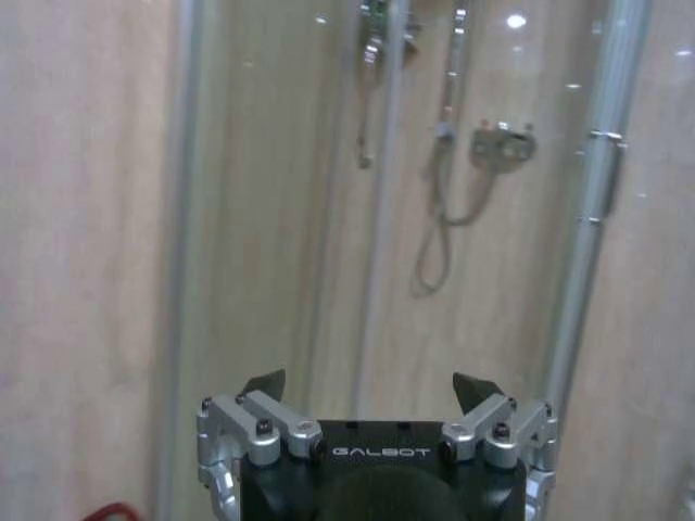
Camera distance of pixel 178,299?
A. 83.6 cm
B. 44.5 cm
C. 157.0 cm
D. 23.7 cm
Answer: A. 83.6 cm
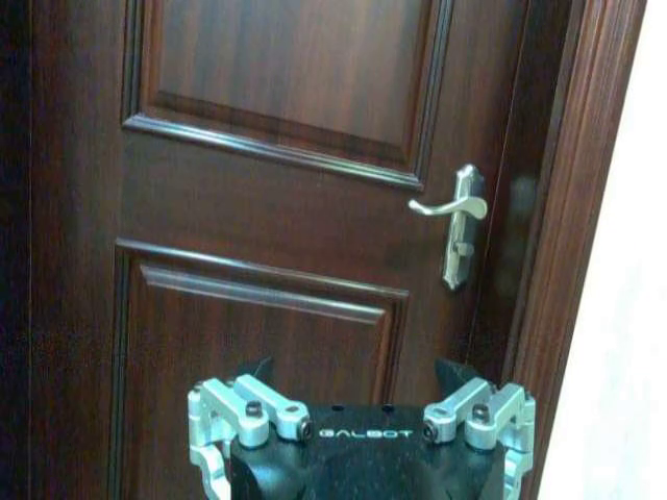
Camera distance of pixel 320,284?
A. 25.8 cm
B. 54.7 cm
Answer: B. 54.7 cm
